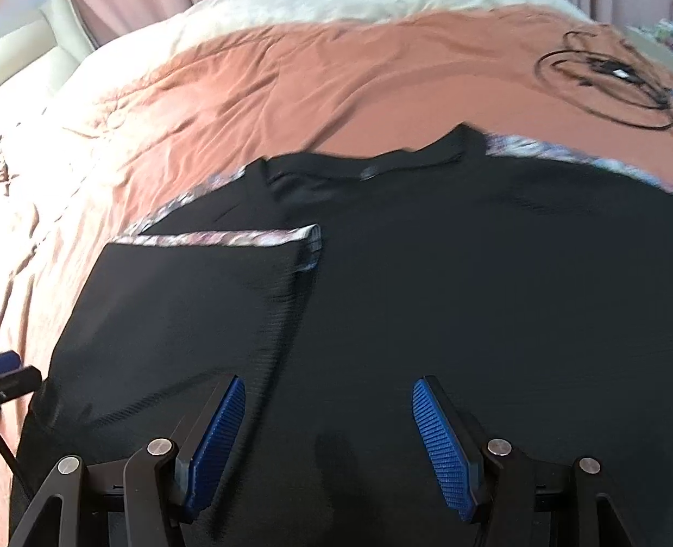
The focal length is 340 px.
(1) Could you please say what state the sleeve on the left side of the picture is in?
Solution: Folded over
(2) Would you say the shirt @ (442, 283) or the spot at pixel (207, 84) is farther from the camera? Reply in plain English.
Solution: Seen from the camera, of the shirt @ (442, 283) and the spot at pixel (207, 84) the further one is the spot at pixel (207, 84).
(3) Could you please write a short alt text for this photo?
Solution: A robot gripper with blue pads hovers over a black garment spread on a bed.
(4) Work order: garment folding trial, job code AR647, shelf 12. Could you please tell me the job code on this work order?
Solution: AR647
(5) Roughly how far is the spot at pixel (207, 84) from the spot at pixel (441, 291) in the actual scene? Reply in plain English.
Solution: Measured in 3D, the distance from the spot at pixel (207, 84) to the spot at pixel (441, 291) is 53.8 centimeters.
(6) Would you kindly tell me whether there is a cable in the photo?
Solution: Yes, a dark cable lies coiled near the top right.
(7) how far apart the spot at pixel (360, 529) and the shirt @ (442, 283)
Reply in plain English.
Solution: The direct distance between the spot at pixel (360, 529) and the shirt @ (442, 283) works out to 13.3 centimeters.
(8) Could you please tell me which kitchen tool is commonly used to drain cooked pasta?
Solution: A colander
